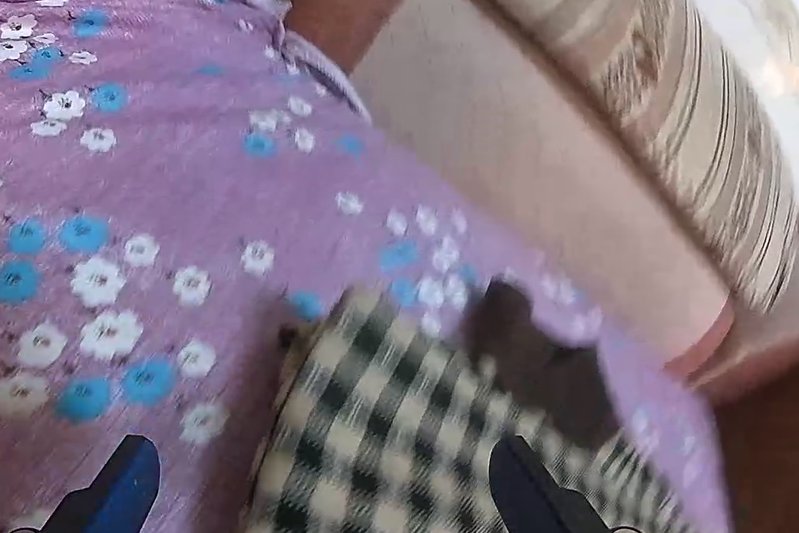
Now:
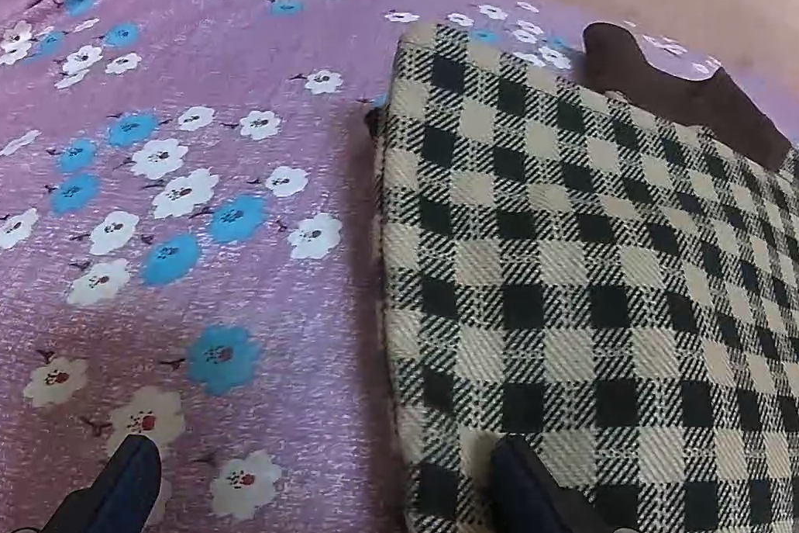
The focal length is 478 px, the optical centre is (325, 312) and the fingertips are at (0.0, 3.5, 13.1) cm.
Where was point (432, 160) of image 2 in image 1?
[324, 406]
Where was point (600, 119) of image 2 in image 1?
[462, 404]
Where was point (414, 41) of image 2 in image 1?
[355, 304]
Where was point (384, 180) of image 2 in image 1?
[282, 410]
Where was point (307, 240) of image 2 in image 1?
[196, 424]
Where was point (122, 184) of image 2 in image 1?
[59, 296]
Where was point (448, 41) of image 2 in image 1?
[377, 317]
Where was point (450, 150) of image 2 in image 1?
[341, 402]
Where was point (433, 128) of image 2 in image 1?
[337, 379]
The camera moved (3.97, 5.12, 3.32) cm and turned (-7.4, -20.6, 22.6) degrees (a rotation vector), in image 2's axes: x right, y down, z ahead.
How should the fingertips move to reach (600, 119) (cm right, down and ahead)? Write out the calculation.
In image 1: (462, 404)
Lens distortion: too large to triangulate
Depth ≈ 15.5 cm
Right of the camera ≈ 10.9 cm
Down from the camera ≈ -7.6 cm
From the fingertips = (right, down, depth) - fingertips = (10.9, -7.6, 15.5) - (0.0, 3.5, 13.1) = (10.9, -11.1, 2.4) cm
If I closed now, would that point be between the fingertips? no
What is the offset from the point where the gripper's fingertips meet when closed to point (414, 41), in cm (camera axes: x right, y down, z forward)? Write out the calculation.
In image 1: (355, 304)
Lens distortion: too large to triangulate
Depth ≈ 14.8 cm
Right of the camera ≈ 3.1 cm
Down from the camera ≈ -9.6 cm
From the fingertips = (right, down, depth) - fingertips = (3.1, -9.6, 14.8) - (0.0, 3.5, 13.1) = (3.1, -13.1, 1.7) cm
If I closed now, would that point be between the fingertips? no
